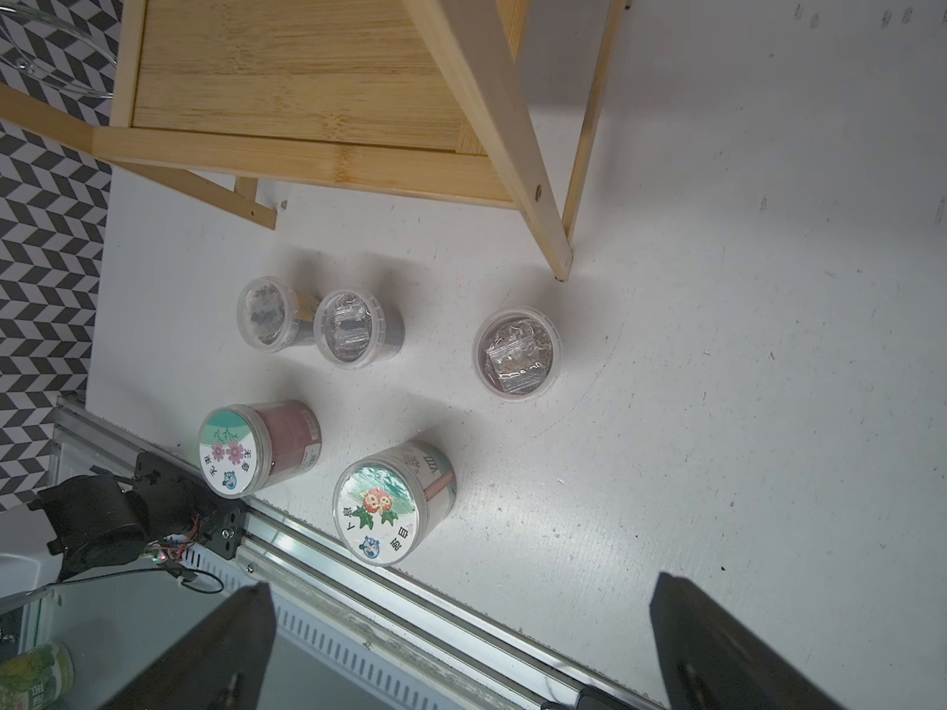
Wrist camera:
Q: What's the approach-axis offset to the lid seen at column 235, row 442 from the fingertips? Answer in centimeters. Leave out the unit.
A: 23.6
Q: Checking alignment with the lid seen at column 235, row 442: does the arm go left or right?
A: left
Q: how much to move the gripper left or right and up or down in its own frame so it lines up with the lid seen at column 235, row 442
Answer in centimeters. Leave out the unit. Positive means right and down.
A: -19.1, 13.0
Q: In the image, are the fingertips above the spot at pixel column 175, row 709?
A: yes
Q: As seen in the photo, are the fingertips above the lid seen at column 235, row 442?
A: no
